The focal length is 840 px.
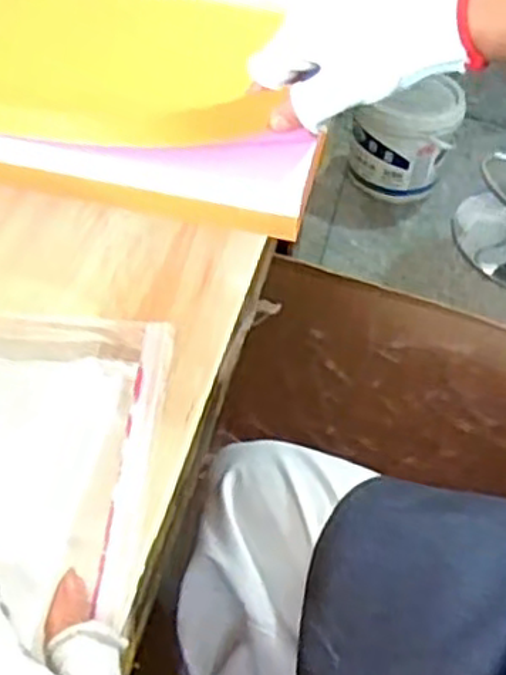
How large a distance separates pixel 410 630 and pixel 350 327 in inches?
24.68

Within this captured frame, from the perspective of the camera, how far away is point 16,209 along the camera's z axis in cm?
55.9

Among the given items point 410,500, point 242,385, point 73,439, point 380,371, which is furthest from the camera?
point 242,385

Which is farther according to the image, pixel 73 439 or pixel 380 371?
pixel 380 371

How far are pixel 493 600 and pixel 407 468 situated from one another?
0.797 meters

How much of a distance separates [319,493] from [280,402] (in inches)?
25.76

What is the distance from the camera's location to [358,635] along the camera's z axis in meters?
0.469

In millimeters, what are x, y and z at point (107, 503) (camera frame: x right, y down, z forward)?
(-69, 78, 404)

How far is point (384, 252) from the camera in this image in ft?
5.680

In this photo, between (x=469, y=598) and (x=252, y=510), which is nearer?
(x=469, y=598)

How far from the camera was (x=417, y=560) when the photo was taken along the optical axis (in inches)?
19.47

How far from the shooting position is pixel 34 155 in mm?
549

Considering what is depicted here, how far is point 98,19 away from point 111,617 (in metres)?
0.463

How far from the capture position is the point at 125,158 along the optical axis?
1.750 ft

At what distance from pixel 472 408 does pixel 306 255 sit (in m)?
0.751

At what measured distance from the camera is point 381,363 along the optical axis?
3.545ft

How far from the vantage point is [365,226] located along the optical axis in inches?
71.63

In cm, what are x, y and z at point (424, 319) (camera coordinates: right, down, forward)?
(20.8, -2.3, 101.5)

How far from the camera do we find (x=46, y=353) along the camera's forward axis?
1.530ft

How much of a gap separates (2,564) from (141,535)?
0.062 metres

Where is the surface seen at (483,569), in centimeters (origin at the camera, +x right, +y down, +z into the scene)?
(12.8, 12.8, 47.2)

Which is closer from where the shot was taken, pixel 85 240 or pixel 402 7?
pixel 402 7

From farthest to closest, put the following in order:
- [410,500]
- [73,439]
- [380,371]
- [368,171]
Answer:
1. [368,171]
2. [380,371]
3. [410,500]
4. [73,439]
